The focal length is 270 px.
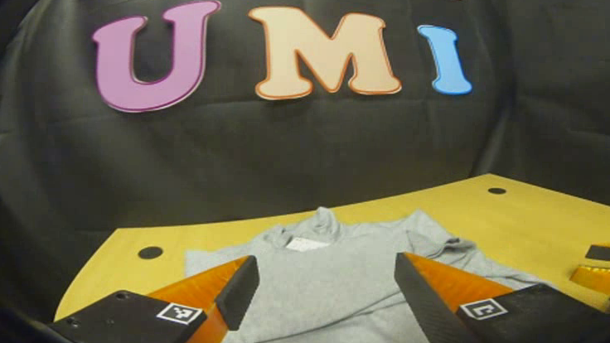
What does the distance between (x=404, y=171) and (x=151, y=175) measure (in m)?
0.595

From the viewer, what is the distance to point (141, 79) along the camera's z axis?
1.373 ft

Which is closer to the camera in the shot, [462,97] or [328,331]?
[328,331]

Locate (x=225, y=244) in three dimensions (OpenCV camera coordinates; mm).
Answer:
(-157, 162, 482)

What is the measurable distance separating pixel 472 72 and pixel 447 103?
0.147m

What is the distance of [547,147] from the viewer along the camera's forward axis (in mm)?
574

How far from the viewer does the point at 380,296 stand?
0.939 ft

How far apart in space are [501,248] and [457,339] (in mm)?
388

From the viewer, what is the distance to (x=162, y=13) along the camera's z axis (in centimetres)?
39.2

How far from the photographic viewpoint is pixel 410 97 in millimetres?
591

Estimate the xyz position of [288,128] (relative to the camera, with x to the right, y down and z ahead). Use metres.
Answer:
(-0.036, -0.102, 0.544)

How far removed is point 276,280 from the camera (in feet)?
1.142

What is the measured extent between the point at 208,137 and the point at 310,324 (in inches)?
16.39

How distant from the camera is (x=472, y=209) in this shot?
1.617ft

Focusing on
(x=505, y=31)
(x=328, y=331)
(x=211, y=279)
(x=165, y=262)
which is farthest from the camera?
(x=505, y=31)

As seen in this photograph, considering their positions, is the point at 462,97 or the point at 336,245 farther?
the point at 462,97

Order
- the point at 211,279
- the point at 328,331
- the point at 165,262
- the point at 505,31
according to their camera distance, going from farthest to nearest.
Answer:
1. the point at 505,31
2. the point at 165,262
3. the point at 328,331
4. the point at 211,279

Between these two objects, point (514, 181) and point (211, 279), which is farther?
point (514, 181)

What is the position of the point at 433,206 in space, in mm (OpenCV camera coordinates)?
(288, 94, 547)

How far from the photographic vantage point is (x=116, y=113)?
1.403 ft

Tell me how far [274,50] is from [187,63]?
0.584ft

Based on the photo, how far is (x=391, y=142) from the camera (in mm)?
612

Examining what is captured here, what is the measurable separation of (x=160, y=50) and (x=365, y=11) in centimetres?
48.5
